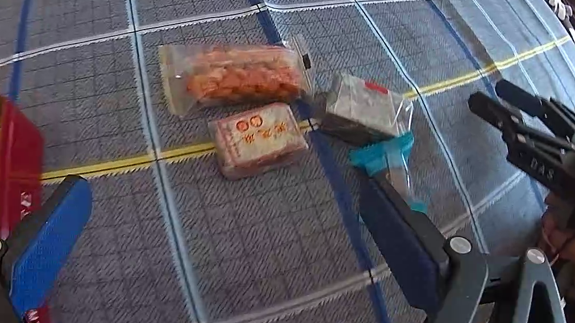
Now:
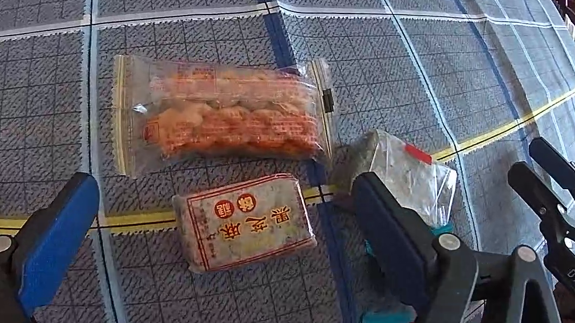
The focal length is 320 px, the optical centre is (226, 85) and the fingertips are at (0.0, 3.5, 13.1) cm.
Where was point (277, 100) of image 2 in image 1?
[270, 61]
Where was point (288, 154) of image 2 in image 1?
[281, 95]
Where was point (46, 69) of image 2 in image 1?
[107, 63]
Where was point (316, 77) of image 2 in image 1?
[296, 46]
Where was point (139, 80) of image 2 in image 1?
[177, 58]
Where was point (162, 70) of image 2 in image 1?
[191, 51]
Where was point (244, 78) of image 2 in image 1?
[246, 50]
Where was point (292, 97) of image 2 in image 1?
[280, 59]
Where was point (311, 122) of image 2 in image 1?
[294, 72]
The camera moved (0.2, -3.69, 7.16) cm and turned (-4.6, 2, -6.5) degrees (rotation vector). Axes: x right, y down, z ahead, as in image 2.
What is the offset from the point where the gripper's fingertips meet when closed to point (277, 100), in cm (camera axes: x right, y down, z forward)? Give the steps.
Match in image 1: (270, 61)
Lens distortion: small
With the camera's turn undone = (270, 61) rotated by (4.6, -2, 6.5) degrees = (263, 40)
Shift in y = 40 - 100 = -60 px
Pixels from centre = 40 - 85 = -45 px
Depth = (focal length * move down - pixels from centre * move ahead) / shift = (320 * (-3.69) - (-45) * 7.16) / (-60) = (-1180.8 - (-322.2)) / (-60) = -858.6 / (-60) = 14.3 cm
Right of the camera = (x - centre x) * depth / focal length = (277 - 226) * 14.3 / 320 = 2.3 cm
Down from the camera = (y - centre y) * depth / focal length = (100 - 85) * 14.3 / 320 = 0.7 cm
From the fingertips = (right, down, depth) - fingertips = (2.3, 0.7, 14.3) - (0.0, 3.5, 13.1) = (2.3, -2.8, 1.2) cm
Is that point where the fingertips would close? no
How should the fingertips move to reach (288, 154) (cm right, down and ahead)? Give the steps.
Match in image 1: (281, 95)
Lens distortion: small
With the camera's turn undone = (281, 95) rotated by (4.6, -2, 6.5) degrees = (270, 75)
Shift in y = 75 - 154 = -79 px
Pixels from centre = 75 - 85 = -10 px
Depth = (focal length * move down - pixels from centre * move ahead) / shift = (320 * (-3.69) - (-10) * 7.16) / (-79) = (-1180.8 - (-71.6)) / (-79) = -1109.2 / (-79) = 14.0 cm
Right of the camera = (x - centre x) * depth / focal length = (288 - 226) * 14.0 / 320 = 2.7 cm
Down from the camera = (y - centre y) * depth / focal length = (154 - 85) * 14.0 / 320 = 3.0 cm
From the fingertips = (right, down, depth) - fingertips = (2.7, 3.0, 14.0) - (0.0, 3.5, 13.1) = (2.7, -0.5, 0.9) cm
Is that point where the fingertips would close? maybe
